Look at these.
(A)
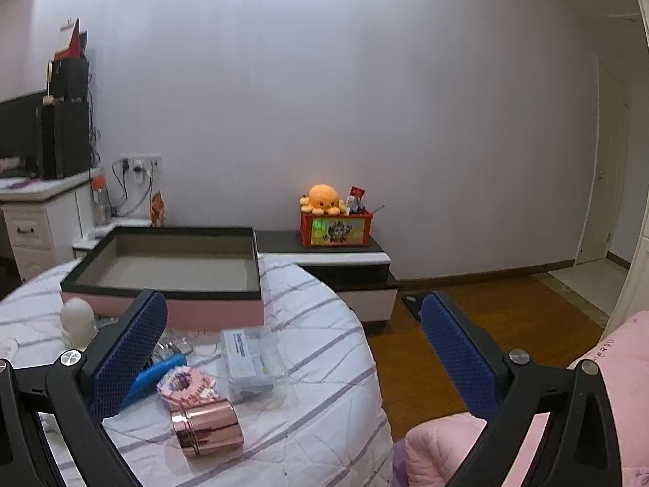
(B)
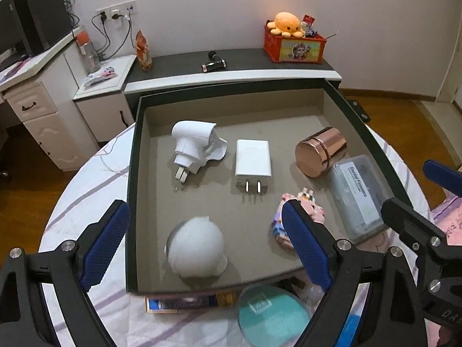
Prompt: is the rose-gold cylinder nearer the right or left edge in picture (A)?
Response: left

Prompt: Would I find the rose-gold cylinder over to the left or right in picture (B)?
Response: right

